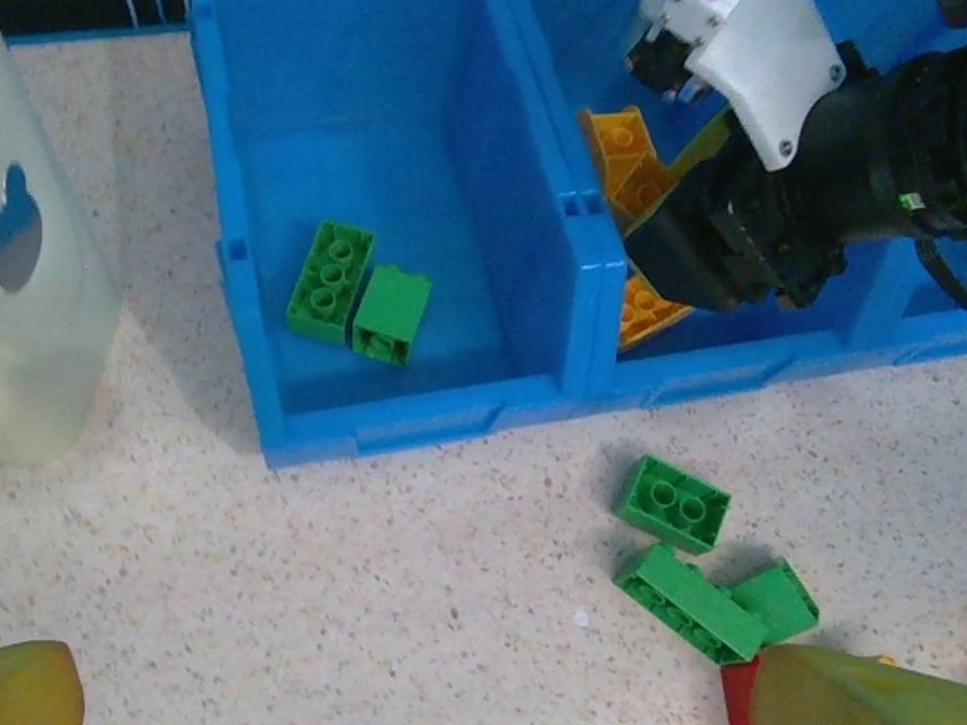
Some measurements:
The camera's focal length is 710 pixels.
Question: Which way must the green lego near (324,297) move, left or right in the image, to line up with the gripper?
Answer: right

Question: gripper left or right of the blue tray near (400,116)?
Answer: right

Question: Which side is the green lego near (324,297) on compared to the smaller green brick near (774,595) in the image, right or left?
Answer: left

